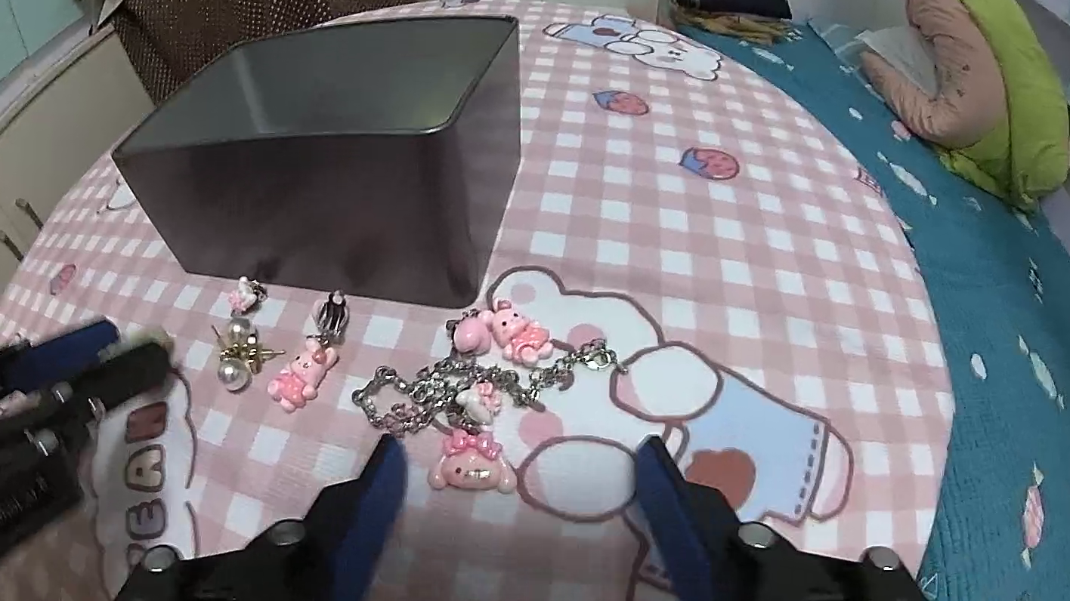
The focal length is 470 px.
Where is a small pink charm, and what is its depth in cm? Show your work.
Location: (472, 463)
Edge pixels: (472, 489), (475, 435)
Size in pixels = sqrt((475 - 472)^2 + (489 - 435)^2) = 54 px
Actual size ≈ 1.5 cm
Depth = focal length * actual size / size in pixels = 470 * 1.5 / 54 = 13.1 cm
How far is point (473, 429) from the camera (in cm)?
13.1
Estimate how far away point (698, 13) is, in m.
0.992
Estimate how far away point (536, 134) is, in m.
0.216
